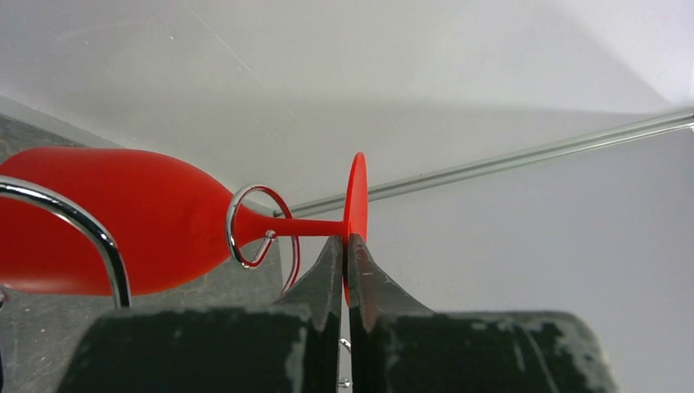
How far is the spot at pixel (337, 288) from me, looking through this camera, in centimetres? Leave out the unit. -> 8.9
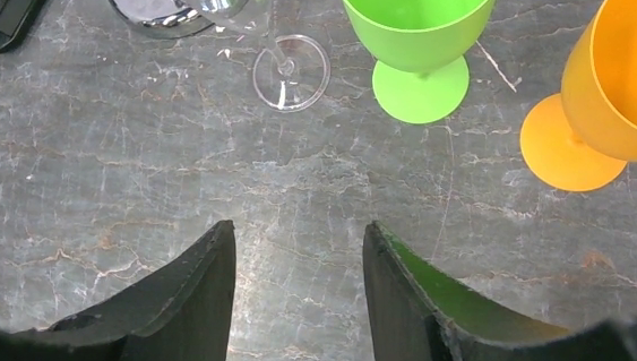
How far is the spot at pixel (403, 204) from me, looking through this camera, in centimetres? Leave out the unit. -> 37.8
